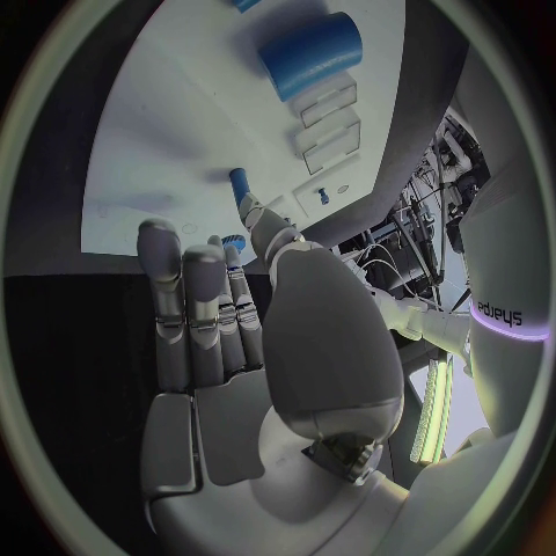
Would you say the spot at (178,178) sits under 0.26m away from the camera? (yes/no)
yes
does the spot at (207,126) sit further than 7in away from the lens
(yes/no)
no
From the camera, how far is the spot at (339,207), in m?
0.324m
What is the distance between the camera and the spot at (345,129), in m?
0.118m
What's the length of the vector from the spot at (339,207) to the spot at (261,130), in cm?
26.3cm
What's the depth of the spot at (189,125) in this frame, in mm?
88mm
